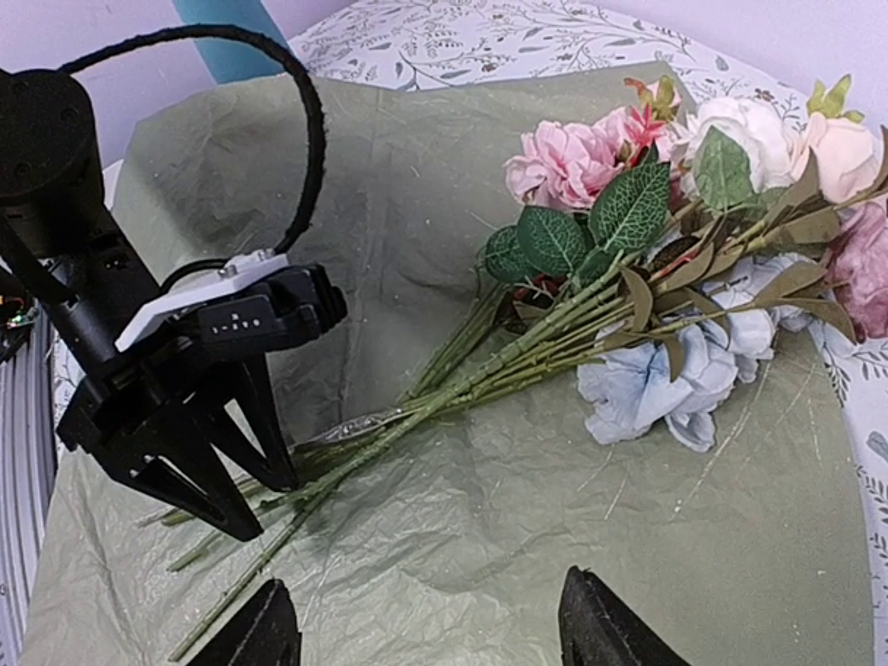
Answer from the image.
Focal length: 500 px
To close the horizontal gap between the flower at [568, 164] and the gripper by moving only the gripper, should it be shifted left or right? right
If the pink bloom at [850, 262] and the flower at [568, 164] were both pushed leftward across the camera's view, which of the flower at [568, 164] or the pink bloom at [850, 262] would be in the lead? the flower
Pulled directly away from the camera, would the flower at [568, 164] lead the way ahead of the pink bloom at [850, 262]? yes
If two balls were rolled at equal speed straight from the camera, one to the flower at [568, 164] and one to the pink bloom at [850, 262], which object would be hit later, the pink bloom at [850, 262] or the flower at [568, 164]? the flower
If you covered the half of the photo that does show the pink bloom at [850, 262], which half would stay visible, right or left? left
